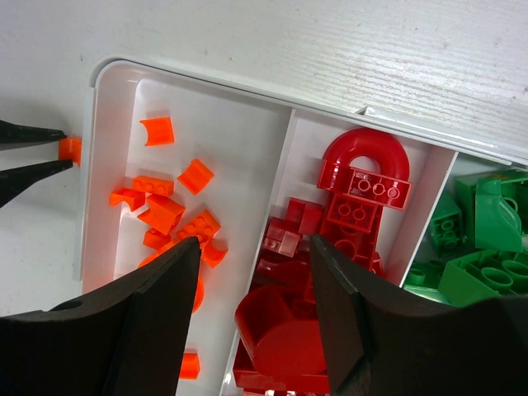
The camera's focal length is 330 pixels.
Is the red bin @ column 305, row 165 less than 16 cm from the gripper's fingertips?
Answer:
Yes.
